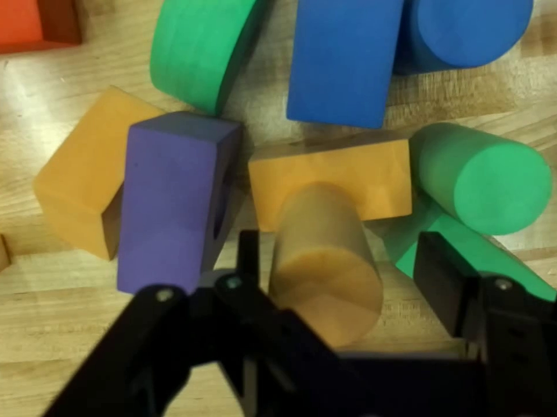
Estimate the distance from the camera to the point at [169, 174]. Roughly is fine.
167 millimeters.
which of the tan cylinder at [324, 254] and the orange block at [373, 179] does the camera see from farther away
The orange block.
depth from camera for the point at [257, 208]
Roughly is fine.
208 millimeters.
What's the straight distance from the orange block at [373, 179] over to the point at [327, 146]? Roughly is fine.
30 millimeters.
